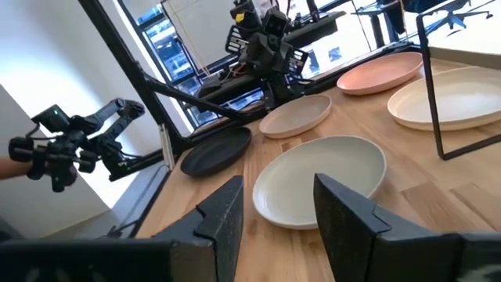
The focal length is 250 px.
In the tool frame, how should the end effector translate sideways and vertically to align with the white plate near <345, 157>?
0.137 m to the right / 0.115 m down
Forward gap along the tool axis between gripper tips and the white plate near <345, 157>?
0.288 m
